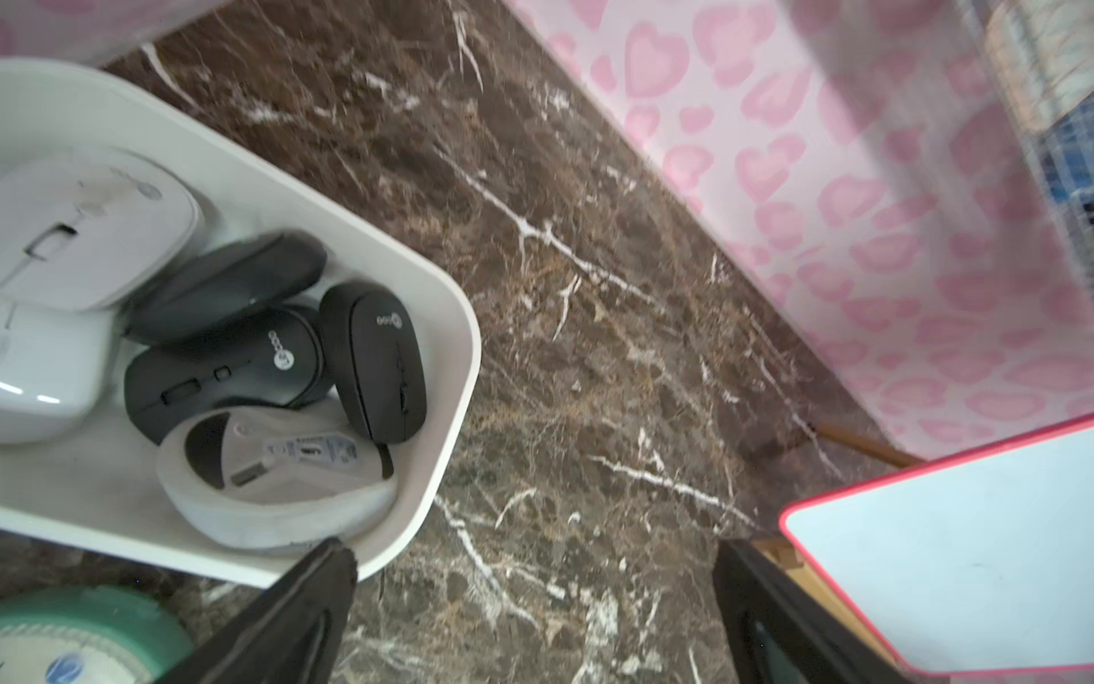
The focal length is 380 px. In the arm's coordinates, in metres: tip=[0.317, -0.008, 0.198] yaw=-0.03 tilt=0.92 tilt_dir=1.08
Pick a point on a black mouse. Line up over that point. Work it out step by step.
Black mouse: at (370, 343)
Going straight down, the gripper lands at: (413, 517)
Offset right in the image ~ -0.030 m
Offset up in the image ~ 0.088 m
Image right, in the arm's axes = (cos(yaw), sin(yaw)) = (cos(-0.03), sin(-0.03)) = (1.000, -0.030)
Image up, in the arm's axes = (-sin(yaw), cos(yaw)) = (0.030, 1.000)
Move = offset right * image right + offset up * image up = -0.030 * (1.000, -0.030) + 0.088 * (0.030, 1.000) = (-0.027, 0.089) m
Target = tip + move = (0.317, -0.008) + (-0.027, 0.089) = (0.290, 0.081) m
Length of the move = sqrt((-0.027)**2 + 0.089**2) = 0.093 m
Lined up before the move (within 0.02 m)? 0.093 >= 0.02, so no
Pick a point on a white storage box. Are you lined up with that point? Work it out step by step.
White storage box: at (81, 495)
Going straight down, the gripper lands at: (413, 517)
Offset right in the image ~ -0.142 m
Offset up in the image ~ 0.011 m
Image right, in the arm's axes = (cos(yaw), sin(yaw)) = (cos(-0.03), sin(-0.03)) = (1.000, -0.030)
Image up, in the arm's axes = (-sin(yaw), cos(yaw)) = (0.030, 1.000)
Move = offset right * image right + offset up * image up = -0.142 * (1.000, -0.030) + 0.011 * (0.030, 1.000) = (-0.142, 0.015) m
Target = tip + move = (0.317, -0.008) + (-0.142, 0.015) = (0.175, 0.007) m
Length of the move = sqrt((-0.142)**2 + 0.015**2) = 0.143 m
Lined up (within 0.02 m)? 0.143 >= 0.02, so no
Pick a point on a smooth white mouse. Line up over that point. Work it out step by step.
Smooth white mouse: at (100, 217)
Going straight down, the gripper lands at: (413, 517)
Offset right in the image ~ -0.153 m
Offset up in the image ~ 0.126 m
Image right, in the arm's axes = (cos(yaw), sin(yaw)) = (cos(-0.03), sin(-0.03)) = (1.000, -0.030)
Image up, in the arm's axes = (-sin(yaw), cos(yaw)) = (0.030, 1.000)
Move = offset right * image right + offset up * image up = -0.153 * (1.000, -0.030) + 0.126 * (0.030, 1.000) = (-0.149, 0.131) m
Target = tip + move = (0.317, -0.008) + (-0.149, 0.131) = (0.168, 0.123) m
Length of the move = sqrt((-0.149)**2 + 0.131**2) = 0.198 m
Lined up before the move (within 0.02 m)? 0.198 >= 0.02, so no
